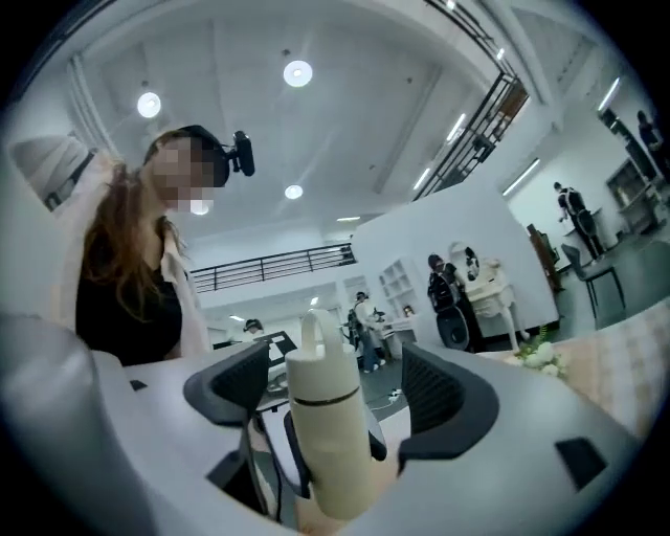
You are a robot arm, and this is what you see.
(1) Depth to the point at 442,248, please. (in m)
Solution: 2.24
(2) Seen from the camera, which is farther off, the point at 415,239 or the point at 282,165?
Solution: point at 282,165
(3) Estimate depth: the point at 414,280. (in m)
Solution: 2.78
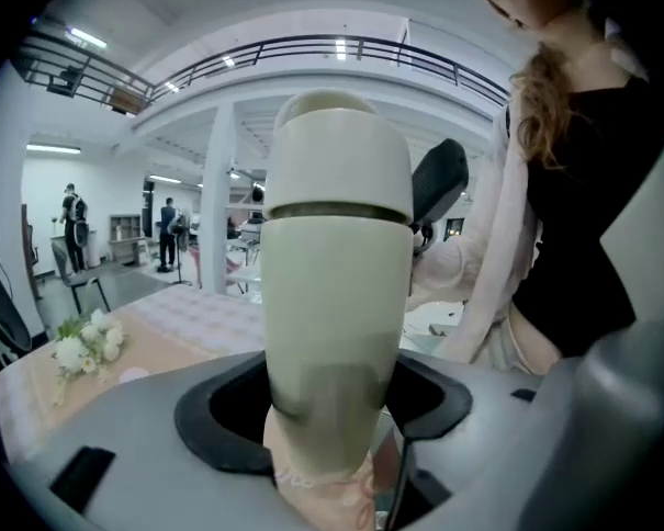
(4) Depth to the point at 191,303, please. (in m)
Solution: 0.42
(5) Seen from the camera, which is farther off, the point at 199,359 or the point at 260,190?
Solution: point at 260,190
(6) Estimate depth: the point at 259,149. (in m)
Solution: 2.73
